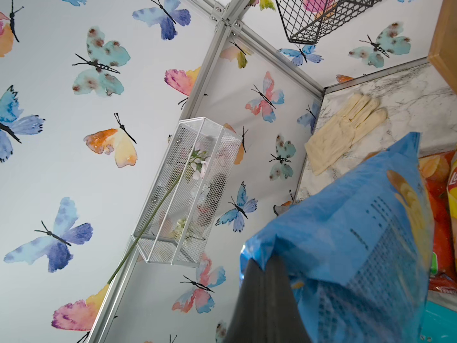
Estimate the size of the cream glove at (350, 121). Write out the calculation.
True size ≈ 23.9 cm
Edge pixels: (308, 158), (377, 100)
Size in the image = √((377 − 308)² + (158 − 100)²) = 90 px
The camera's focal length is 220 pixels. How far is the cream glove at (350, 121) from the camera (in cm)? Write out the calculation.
Depth = focal length × true size ÷ size in the image = 220 × 23.9 ÷ 90 = 58.4 cm
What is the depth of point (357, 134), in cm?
56.2
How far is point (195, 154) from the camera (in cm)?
51.8
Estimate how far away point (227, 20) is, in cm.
60.3
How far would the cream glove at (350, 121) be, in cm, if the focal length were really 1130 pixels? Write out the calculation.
Depth = focal length × true size ÷ size in the image = 1130 × 23.9 ÷ 90 = 300.1 cm
